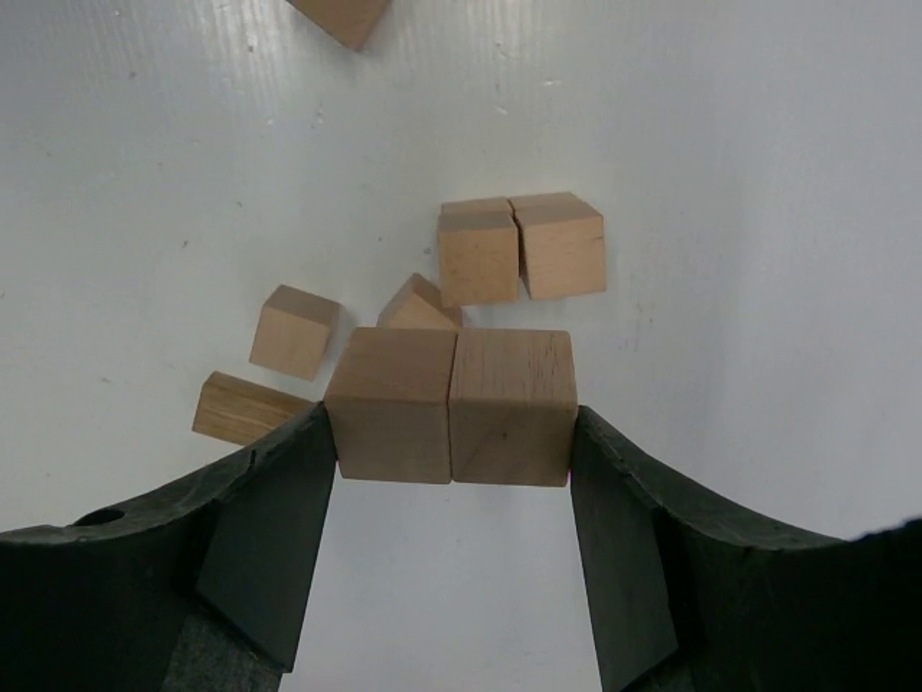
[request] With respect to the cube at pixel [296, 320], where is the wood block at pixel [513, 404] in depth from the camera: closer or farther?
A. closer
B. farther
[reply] A
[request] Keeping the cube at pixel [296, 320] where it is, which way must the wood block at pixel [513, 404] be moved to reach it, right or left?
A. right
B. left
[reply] B
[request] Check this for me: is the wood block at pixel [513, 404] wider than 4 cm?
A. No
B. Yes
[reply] A
